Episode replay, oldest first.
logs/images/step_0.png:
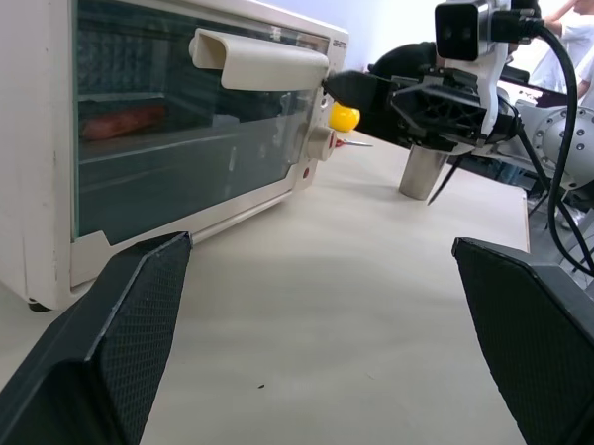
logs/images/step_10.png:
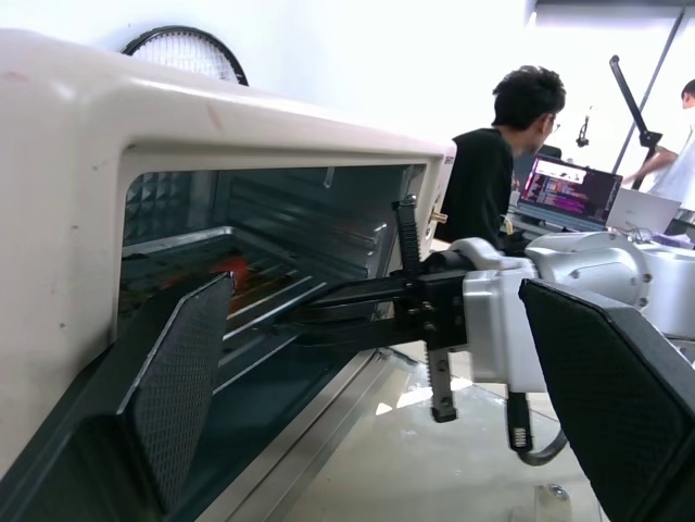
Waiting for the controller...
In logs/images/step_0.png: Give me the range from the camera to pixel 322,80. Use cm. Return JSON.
{"answer_cm": 31.5}
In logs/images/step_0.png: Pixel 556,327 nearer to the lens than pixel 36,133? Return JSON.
{"answer": true}
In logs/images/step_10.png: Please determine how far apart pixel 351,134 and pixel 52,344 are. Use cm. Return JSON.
{"answer_cm": 12.3}
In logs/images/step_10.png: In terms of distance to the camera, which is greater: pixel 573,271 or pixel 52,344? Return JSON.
{"answer": "pixel 573,271"}
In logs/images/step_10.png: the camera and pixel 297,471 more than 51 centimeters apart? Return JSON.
{"answer": false}
